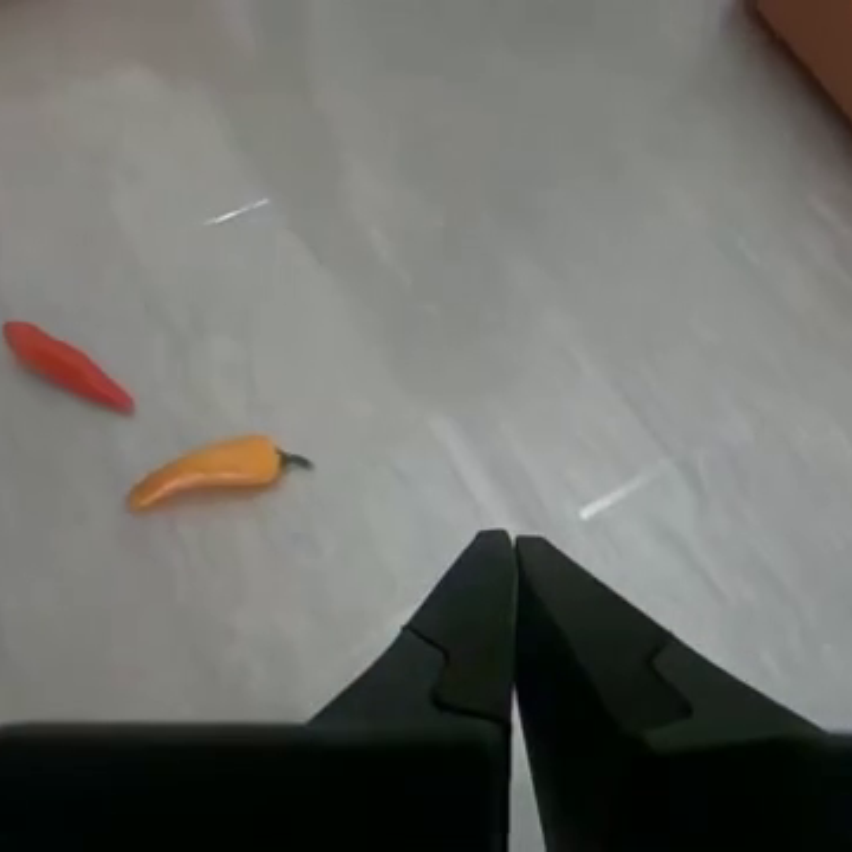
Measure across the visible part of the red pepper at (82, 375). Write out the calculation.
Actual span ≈ 5.4 cm
Opposite edges: (2, 331), (133, 403)
Apparent span = √((133 - 2)² + (403 - 331)²) = 149 px
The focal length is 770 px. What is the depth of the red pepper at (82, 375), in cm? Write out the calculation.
Distance = focal length · actual span / apparent span = 770 · 5.4 / 149 = 27.9 cm
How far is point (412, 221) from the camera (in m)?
0.329
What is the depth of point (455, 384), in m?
0.298
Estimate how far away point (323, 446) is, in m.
0.285
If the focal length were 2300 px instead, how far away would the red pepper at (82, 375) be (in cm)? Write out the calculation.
Distance = focal length · actual span / apparent span = 2300 · 5.4 / 149 = 83.4 cm
